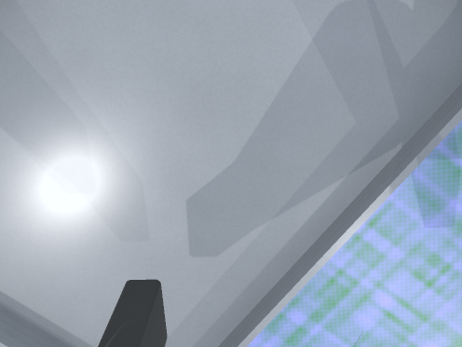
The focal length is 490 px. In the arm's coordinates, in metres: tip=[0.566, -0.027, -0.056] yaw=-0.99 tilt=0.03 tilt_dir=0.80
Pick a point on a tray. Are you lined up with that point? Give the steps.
Tray: at (199, 111)
Where the gripper would land: (312, 276)
Error right in the picture ≈ -0.033 m
Error up in the picture ≈ 0.049 m
Picture right, in the arm's axes = (cos(yaw), sin(yaw)) = (cos(-0.99), sin(-0.99)) = (0.549, -0.836)
Picture up, in the arm's axes = (-sin(yaw), cos(yaw)) = (0.836, 0.549)
Move = error right · picture right + error up · picture up = -0.033 · (0.549, -0.836) + 0.049 · (0.836, 0.549) = (0.023, 0.054) m
New position = tip + move = (0.566, -0.027) + (0.023, 0.054) = (0.589, 0.027) m
Distance to move = √(0.023² + 0.054²) = 0.059 m
Lined up (within 0.02 m)? 0.059 ≥ 0.02, so no
